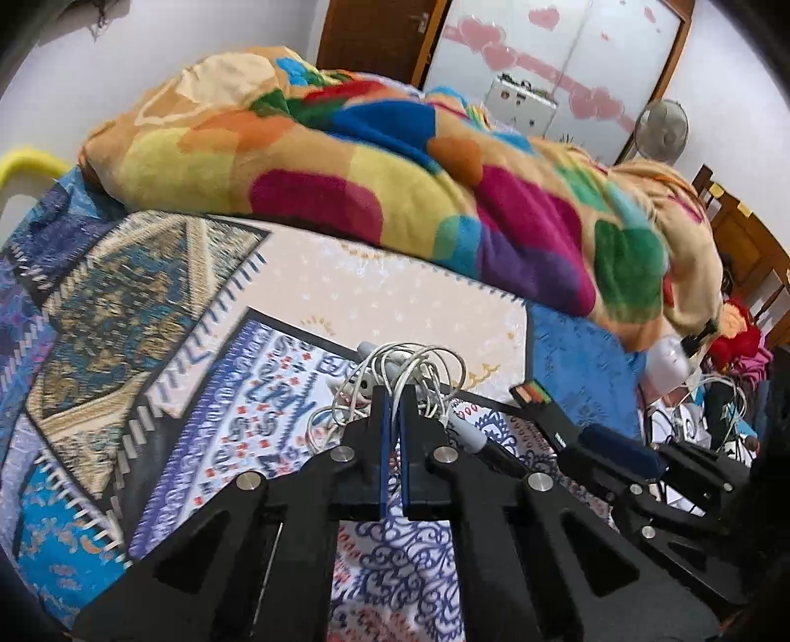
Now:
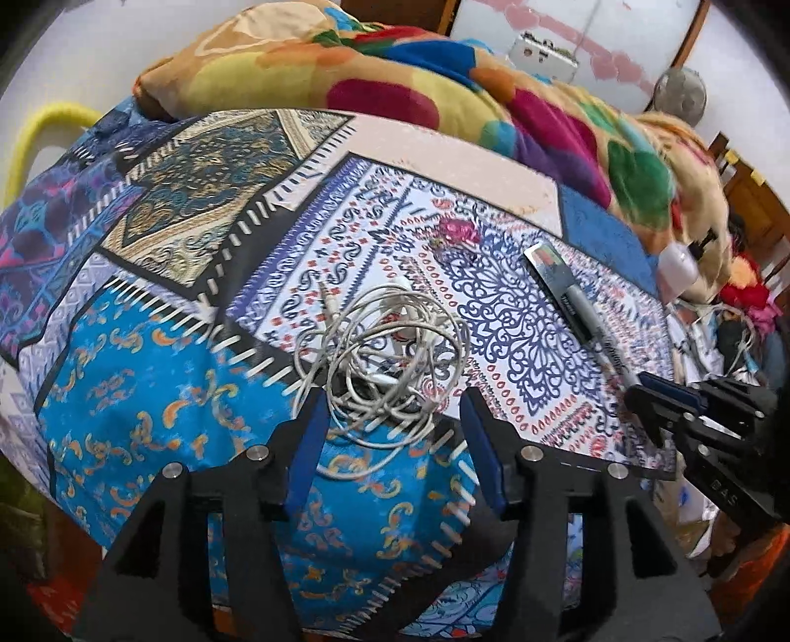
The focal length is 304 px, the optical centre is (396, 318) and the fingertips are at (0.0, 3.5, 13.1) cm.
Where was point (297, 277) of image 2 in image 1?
[186, 516]
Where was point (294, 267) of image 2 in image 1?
[181, 503]
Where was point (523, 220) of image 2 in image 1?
[472, 395]
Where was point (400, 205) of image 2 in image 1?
[300, 409]
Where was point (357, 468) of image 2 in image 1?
out of view
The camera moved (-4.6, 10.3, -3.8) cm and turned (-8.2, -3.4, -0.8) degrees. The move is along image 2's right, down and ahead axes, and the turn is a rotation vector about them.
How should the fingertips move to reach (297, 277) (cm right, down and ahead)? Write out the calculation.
Match in image 1: (186, 516)
Lens distortion: too large to triangulate
Depth ≈ 15.5 cm
Right of the camera ≈ -5.3 cm
Down from the camera ≈ -2.2 cm
Offset = (right, down, depth) - fingertips = (-5.3, -2.2, 15.5) - (0.0, 3.5, 13.1) = (-5.3, -5.7, 2.4) cm
If I closed now, would that point be between the fingertips? no
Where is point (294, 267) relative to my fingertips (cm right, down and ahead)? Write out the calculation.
Match in image 1: (181, 503)
Lens distortion: too large to triangulate
Depth ≈ 15.8 cm
Right of the camera ≈ -5.6 cm
Down from the camera ≈ -2.8 cm
Offset = (right, down, depth) - fingertips = (-5.6, -2.8, 15.8) - (0.0, 3.5, 13.1) = (-5.6, -6.3, 2.7) cm
If I closed now, would that point be between the fingertips? no
